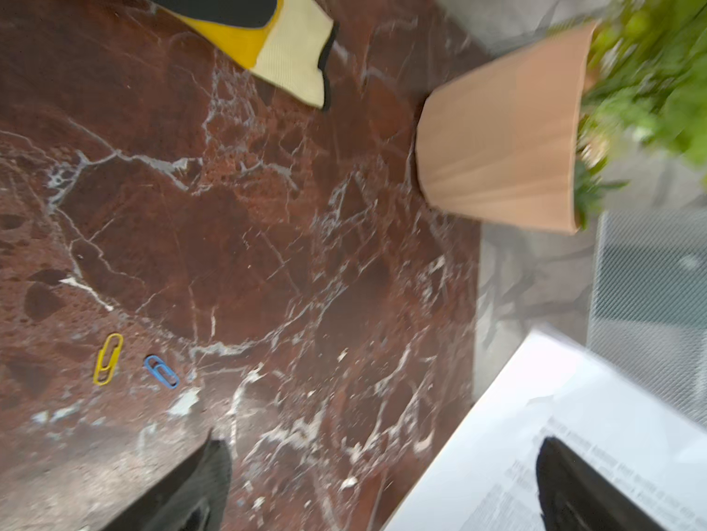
Distance from the claw tips to the yellow paperclip @ [100, 368] is estimated at 7.2 inches.
The approach-axis offset between the TCP and the blue paperclip @ [153, 364] is 3.8 inches.
The horizontal offset in the image from the tool tip to the blue paperclip @ [153, 364] is 5.8 inches to the left.
